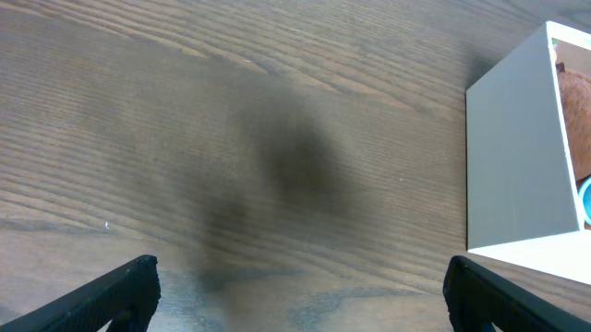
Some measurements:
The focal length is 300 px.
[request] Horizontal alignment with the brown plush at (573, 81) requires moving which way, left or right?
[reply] Right, that's it.
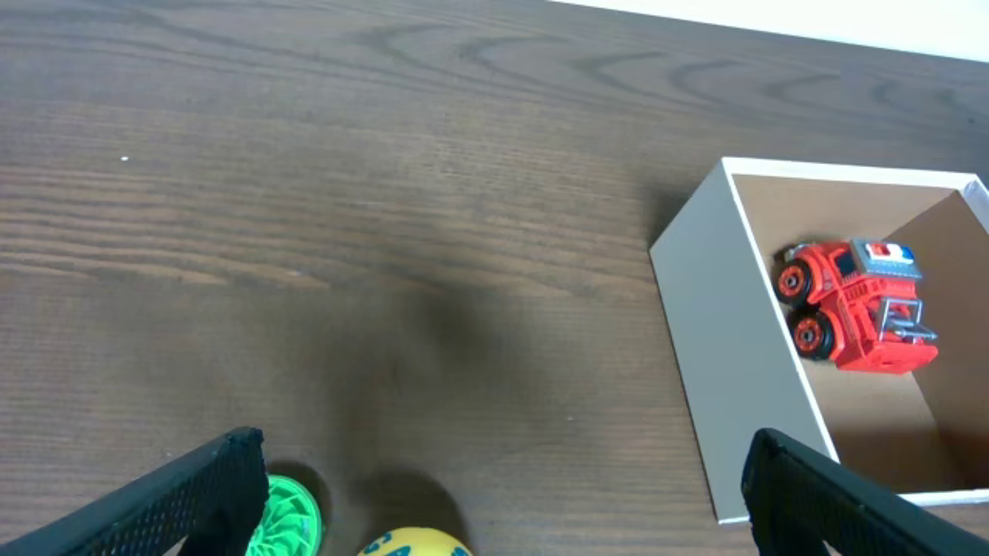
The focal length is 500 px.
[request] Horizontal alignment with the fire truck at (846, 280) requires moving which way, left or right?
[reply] Right, that's it.
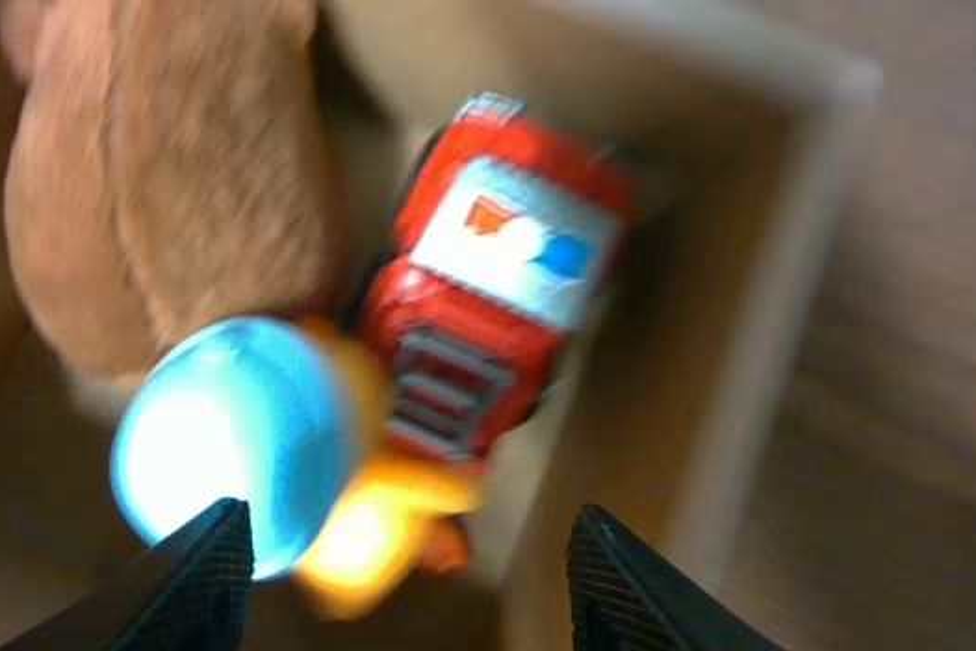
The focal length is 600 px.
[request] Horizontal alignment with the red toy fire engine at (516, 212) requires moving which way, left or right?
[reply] Right, that's it.
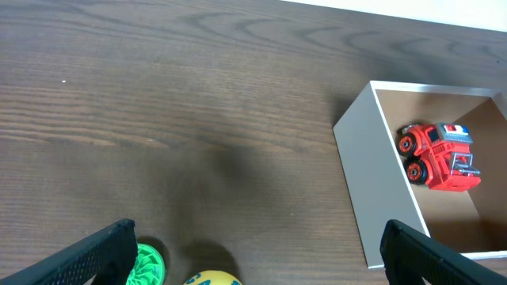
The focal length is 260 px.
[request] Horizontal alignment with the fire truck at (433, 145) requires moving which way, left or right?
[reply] Right, that's it.
